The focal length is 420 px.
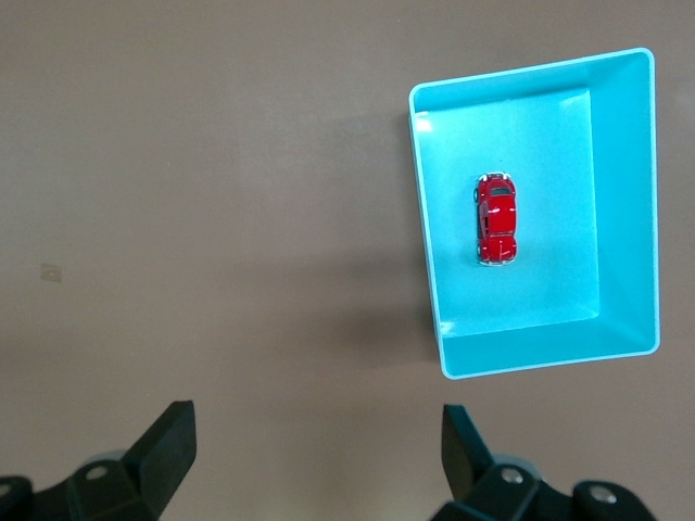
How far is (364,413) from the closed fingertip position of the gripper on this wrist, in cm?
45.5

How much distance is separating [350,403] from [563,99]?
0.481 meters

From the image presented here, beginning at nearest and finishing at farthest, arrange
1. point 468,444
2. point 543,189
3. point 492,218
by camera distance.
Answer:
point 468,444 < point 492,218 < point 543,189

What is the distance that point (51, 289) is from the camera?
1.885 feet

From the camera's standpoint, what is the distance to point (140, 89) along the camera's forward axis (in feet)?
1.720

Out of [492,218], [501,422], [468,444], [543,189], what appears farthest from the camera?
[501,422]

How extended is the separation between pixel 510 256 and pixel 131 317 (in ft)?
1.671

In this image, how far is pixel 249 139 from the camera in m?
0.531

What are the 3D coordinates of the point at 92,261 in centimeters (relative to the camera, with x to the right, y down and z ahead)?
(-34.9, -0.2, 56.6)

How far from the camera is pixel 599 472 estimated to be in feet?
1.952

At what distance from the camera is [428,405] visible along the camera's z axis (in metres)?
0.586

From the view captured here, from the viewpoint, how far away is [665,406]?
0.574 meters

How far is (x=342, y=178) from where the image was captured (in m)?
0.536

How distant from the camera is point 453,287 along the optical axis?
1.817 ft

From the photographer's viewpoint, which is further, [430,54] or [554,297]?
[554,297]

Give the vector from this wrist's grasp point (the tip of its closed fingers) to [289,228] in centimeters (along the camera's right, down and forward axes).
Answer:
(-6.9, -10.4, 38.6)

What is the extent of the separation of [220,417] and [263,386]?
0.261ft

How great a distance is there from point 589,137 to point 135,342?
0.657 meters

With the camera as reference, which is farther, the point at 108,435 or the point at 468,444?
the point at 108,435

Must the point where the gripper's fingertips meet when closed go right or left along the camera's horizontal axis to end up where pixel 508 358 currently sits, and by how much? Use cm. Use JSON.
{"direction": "right", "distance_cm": 19.6}

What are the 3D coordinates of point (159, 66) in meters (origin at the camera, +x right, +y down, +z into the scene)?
(-0.238, -0.244, 0.519)

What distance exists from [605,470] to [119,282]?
0.730 m

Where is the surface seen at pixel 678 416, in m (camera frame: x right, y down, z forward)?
(0.453, 0.213, 0.576)

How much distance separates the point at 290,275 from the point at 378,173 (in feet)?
0.577

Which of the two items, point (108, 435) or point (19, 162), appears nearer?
point (19, 162)

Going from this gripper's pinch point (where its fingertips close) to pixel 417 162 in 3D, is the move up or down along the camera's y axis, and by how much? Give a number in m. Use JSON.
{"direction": "up", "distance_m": 0.164}

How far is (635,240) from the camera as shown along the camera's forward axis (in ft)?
1.522
